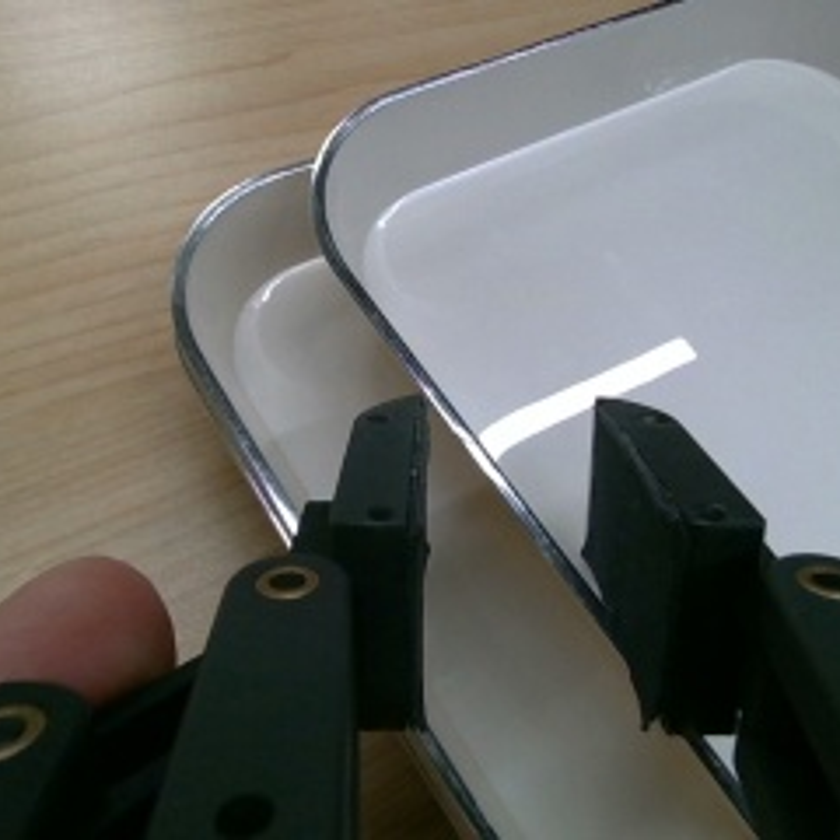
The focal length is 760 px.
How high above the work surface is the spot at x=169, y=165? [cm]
It's 0.0 centimeters up.

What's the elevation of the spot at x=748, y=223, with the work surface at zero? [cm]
It's 2.2 centimeters up.

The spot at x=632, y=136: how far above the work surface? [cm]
It's 2.3 centimeters up.

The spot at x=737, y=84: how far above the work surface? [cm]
Its height is 2.8 centimeters.

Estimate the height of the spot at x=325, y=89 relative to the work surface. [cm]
It's 0.0 centimeters up.

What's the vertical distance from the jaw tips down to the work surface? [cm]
The tips are 2.6 centimeters up.

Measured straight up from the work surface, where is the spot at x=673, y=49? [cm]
Its height is 3.5 centimeters.

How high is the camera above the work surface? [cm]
It's 12.3 centimeters up.

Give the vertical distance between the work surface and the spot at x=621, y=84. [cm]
It's 3.0 centimeters up.

